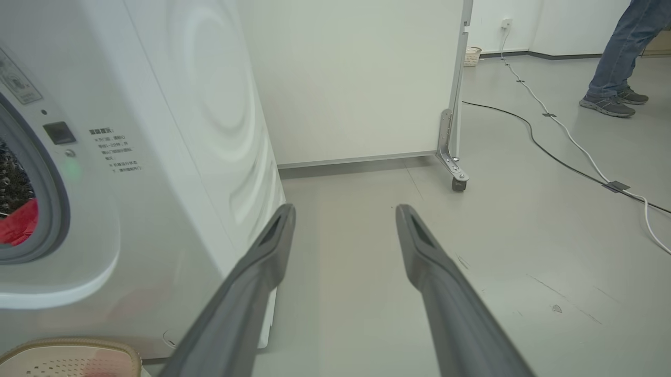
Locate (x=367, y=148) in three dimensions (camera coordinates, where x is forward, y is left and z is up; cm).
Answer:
(93.0, -11.9, 20.1)

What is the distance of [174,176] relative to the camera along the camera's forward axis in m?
0.269

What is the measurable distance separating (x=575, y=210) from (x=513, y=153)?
391 mm

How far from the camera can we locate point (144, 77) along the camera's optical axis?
236mm

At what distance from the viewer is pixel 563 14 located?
2.390 meters

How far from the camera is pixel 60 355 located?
416 mm

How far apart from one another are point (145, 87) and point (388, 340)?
0.551 m

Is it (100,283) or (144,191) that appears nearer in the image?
(144,191)

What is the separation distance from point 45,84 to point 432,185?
37.11 inches

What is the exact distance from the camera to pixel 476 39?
2.698m

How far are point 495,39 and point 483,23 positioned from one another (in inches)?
9.02

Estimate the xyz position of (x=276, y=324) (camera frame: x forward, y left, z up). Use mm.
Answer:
(559, 126, -266)

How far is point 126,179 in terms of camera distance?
25.6 cm

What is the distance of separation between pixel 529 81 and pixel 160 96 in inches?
99.27

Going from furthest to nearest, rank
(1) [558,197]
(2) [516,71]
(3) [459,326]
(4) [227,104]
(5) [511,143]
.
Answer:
(2) [516,71], (5) [511,143], (1) [558,197], (4) [227,104], (3) [459,326]

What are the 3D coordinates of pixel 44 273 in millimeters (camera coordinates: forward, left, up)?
(350, 417, -102)

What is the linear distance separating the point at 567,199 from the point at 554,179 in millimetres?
124

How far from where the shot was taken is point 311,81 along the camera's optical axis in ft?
2.579

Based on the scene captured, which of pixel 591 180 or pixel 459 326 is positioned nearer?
pixel 459 326

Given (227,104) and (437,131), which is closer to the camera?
(227,104)

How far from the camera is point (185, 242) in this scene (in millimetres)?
310

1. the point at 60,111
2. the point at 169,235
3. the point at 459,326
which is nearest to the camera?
the point at 459,326

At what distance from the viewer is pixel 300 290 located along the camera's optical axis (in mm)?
627
